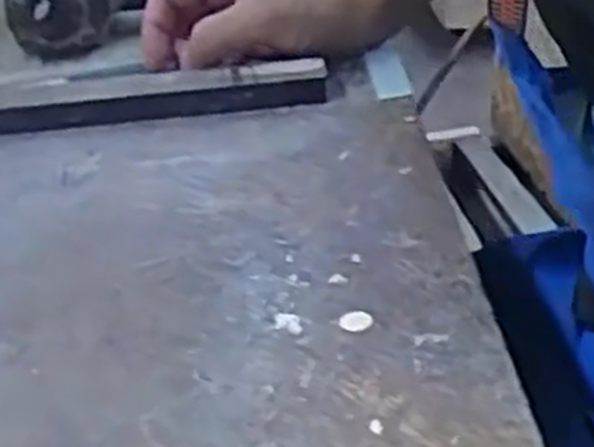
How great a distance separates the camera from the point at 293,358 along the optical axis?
360 mm

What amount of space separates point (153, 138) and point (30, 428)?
0.208 meters

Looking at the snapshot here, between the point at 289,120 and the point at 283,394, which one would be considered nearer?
the point at 283,394

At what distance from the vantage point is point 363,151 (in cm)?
47.9

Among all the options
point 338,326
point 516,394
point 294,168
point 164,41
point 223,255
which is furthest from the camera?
point 164,41

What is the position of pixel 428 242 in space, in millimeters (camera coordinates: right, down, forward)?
(55, 8, 410)

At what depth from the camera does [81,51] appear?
2.117 ft

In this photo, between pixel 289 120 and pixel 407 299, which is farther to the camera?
pixel 289 120

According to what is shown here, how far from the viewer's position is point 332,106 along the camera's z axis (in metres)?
0.528

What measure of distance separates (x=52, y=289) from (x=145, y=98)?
16.6 cm

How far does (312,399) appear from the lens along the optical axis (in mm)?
342

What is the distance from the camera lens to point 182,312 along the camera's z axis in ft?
1.259

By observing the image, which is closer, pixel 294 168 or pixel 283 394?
pixel 283 394

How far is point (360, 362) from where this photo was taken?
0.354 meters

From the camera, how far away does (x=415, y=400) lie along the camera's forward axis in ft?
1.100

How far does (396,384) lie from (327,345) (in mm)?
33

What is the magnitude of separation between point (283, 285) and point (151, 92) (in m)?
0.185

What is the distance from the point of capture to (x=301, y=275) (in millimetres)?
402

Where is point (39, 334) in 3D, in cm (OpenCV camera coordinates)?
(-9.9, 4.3, 38.1)

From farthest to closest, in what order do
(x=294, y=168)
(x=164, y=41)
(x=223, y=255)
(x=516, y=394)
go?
(x=164, y=41) → (x=294, y=168) → (x=223, y=255) → (x=516, y=394)

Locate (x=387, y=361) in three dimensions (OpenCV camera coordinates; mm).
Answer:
(33, 50, 352)

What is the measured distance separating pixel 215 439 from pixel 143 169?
0.195m

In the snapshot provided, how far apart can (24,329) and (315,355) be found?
0.114m
